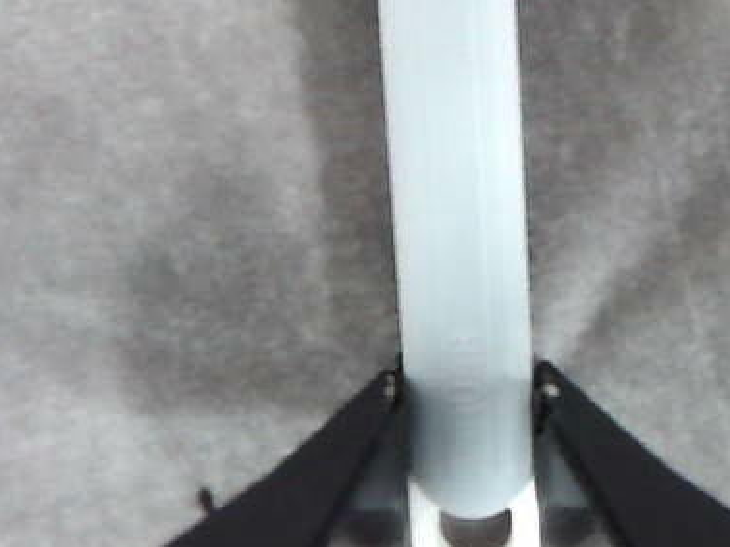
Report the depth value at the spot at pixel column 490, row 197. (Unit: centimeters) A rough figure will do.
roughly 11cm

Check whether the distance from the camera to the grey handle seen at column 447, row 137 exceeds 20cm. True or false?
false

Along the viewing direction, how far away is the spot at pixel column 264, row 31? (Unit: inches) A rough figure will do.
roughly 5in

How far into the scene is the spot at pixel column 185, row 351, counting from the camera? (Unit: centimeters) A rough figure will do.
roughly 14cm

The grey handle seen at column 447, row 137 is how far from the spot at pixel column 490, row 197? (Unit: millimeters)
roughly 9mm

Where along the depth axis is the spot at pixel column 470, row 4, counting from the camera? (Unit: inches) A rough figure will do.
roughly 4in

